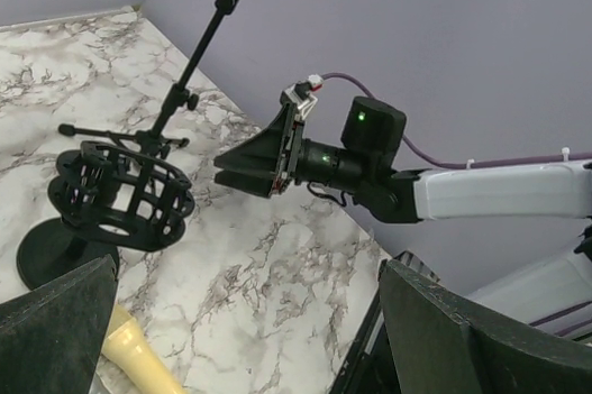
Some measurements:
To move the cream microphone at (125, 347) toward the frame edge it is already nearest, should the wrist yaw left or right?
Answer: Right
Suppose a robot must pull the cream microphone, not push it, so it ends up further off-centre in the image. Which side of the cream microphone should the gripper hold, right or left?
Answer: Left
